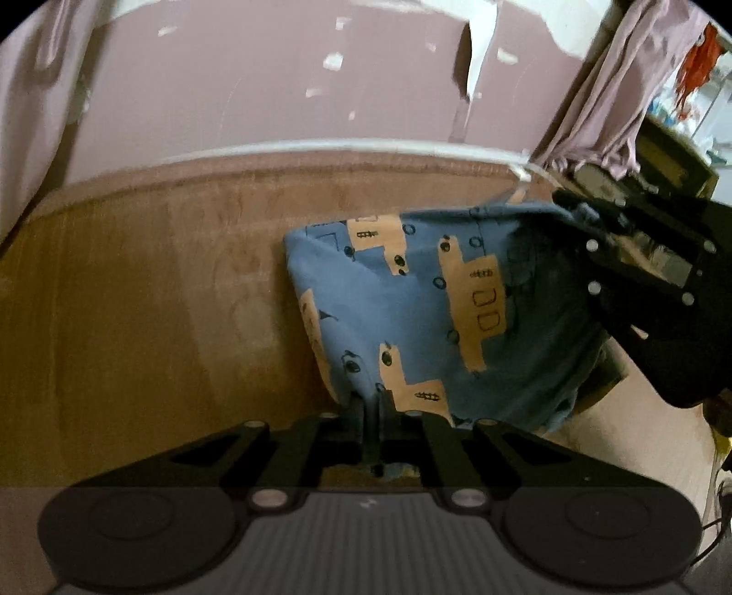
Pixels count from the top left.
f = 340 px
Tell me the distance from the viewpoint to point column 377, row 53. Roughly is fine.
357mm
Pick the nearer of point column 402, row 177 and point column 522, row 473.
Point column 522, row 473
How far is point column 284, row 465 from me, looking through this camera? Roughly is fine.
72mm
